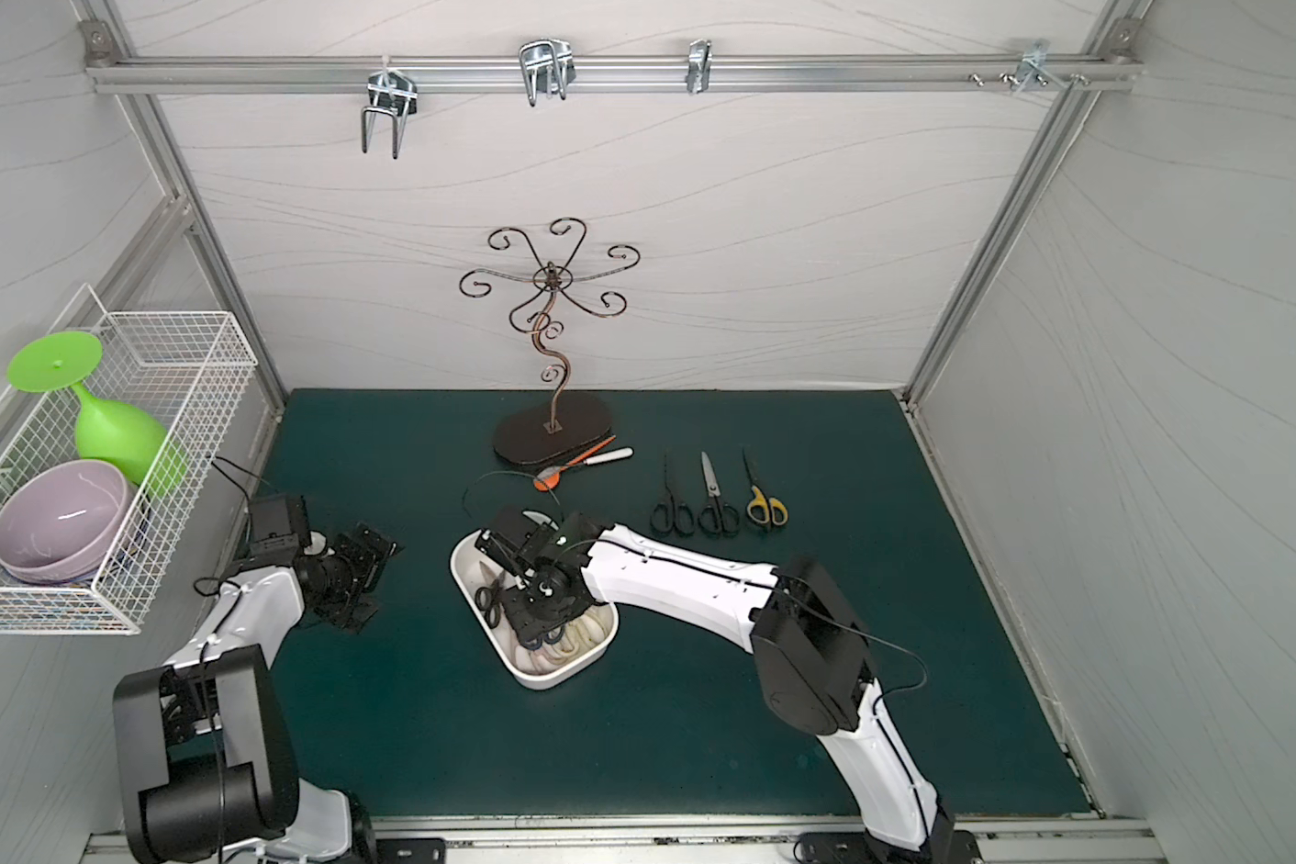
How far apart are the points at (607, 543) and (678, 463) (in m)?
0.532
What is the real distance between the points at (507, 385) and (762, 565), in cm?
77.9
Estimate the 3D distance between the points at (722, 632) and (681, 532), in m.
0.500
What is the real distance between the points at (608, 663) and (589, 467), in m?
0.345
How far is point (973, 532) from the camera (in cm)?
111.0
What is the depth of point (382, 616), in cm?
89.0
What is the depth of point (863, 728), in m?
0.568
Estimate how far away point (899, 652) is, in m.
0.468
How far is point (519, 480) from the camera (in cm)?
111.8
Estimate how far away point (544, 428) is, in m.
1.168
